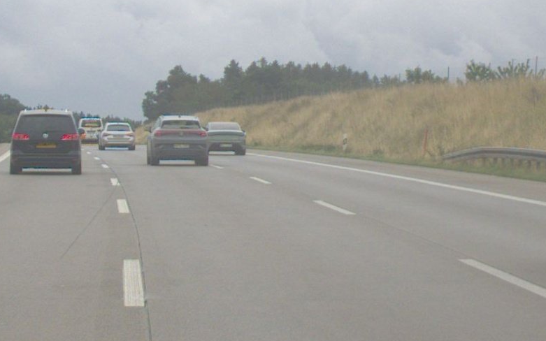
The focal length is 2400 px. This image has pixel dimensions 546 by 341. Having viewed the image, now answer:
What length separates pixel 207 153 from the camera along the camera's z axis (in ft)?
244

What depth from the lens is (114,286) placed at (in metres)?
21.3

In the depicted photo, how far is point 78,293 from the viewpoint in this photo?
2039cm

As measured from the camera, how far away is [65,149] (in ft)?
195

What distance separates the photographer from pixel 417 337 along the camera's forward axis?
16.7 m

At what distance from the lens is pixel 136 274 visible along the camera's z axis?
2295cm
